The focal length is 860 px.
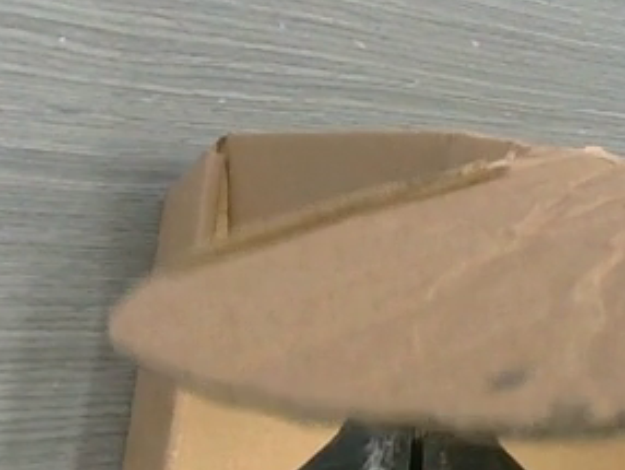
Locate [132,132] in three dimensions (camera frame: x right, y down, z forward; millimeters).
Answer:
(-62, -36, 313)

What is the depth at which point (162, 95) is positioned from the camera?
0.321 meters

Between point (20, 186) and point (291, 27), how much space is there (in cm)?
12.2

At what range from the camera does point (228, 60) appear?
0.334m

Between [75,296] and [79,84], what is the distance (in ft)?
0.240

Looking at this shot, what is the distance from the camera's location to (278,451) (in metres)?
0.310

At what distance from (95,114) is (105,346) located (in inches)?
3.14

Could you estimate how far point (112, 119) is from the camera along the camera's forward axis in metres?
0.311

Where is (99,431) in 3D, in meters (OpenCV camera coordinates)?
(-0.070, 0.066, 0.291)

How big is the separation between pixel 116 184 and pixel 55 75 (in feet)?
0.136

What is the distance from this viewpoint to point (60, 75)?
306 mm

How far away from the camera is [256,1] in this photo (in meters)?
0.344

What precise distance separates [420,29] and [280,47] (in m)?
0.069

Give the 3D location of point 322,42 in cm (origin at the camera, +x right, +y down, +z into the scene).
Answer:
(0.5, -7.8, 35.4)

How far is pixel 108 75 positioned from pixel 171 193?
0.158 feet

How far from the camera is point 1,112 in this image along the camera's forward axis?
0.969 feet

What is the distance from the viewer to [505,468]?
0.095m

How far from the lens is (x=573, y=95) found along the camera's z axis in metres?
0.413
